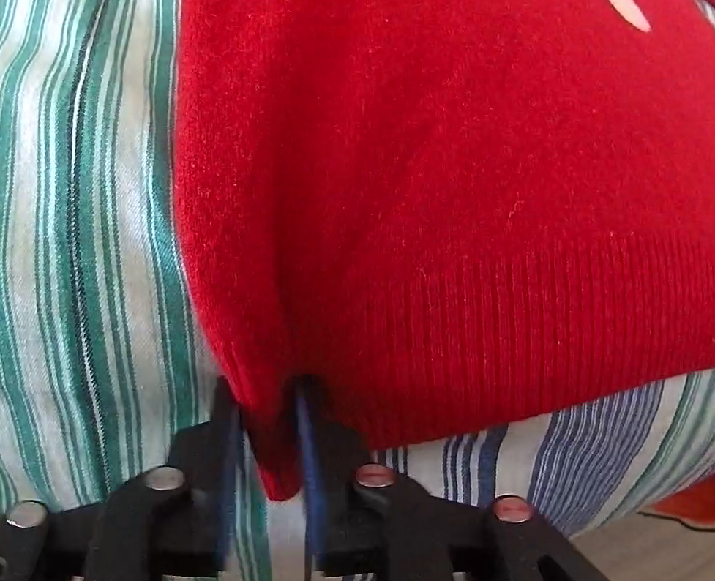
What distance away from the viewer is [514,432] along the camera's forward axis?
4.77 inches

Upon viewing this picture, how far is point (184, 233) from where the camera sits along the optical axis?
0.09 meters

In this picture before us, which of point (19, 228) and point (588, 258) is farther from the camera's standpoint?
point (588, 258)

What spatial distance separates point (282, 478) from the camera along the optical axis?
10.4 centimetres

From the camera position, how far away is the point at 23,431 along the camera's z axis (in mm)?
95

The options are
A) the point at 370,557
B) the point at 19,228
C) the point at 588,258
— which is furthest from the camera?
the point at 588,258

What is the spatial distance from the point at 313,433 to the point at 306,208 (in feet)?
0.16

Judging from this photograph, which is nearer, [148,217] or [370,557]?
[370,557]

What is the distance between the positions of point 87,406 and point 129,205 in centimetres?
5.3

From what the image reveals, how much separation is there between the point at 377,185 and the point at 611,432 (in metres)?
0.11

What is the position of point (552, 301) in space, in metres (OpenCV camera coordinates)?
(0.052, 0.003, 0.111)

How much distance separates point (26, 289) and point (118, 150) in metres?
0.04

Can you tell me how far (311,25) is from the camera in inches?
4.29

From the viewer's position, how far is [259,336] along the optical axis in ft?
0.32

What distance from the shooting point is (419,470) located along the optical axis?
118mm

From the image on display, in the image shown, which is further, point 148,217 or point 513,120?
point 513,120

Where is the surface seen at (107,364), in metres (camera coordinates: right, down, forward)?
(-0.060, 0.019, 0.097)

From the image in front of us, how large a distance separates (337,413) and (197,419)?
0.04 meters

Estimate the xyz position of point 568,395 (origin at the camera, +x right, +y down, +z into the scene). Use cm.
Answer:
(6.1, 2.9, 11.5)

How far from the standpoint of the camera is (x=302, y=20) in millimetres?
108

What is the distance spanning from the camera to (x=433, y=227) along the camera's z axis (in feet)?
0.35

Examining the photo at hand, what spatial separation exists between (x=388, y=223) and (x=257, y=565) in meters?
0.11

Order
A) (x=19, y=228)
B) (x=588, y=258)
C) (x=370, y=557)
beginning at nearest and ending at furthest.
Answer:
(x=370, y=557)
(x=19, y=228)
(x=588, y=258)
